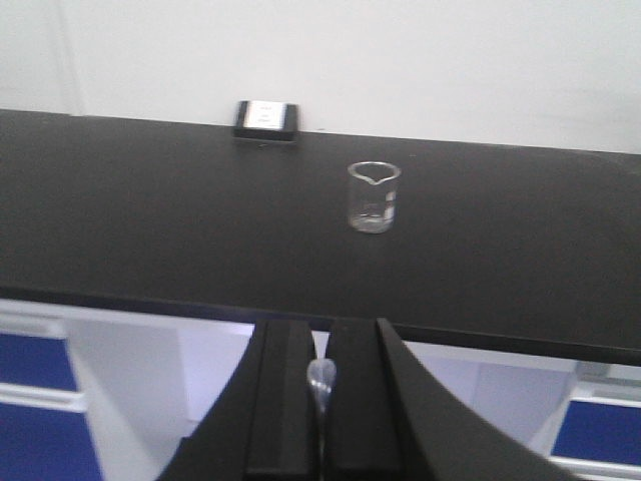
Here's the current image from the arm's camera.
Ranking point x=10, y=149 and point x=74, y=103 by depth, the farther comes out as point x=74, y=103.
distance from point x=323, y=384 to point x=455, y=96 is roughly 115.4 cm
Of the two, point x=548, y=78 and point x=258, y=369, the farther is point x=548, y=78.
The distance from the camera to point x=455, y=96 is 115.8 cm.
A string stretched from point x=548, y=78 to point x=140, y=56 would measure 94.6 cm.
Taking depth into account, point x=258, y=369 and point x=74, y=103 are 135.1 cm apart.
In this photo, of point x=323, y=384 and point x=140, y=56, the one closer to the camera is point x=323, y=384.
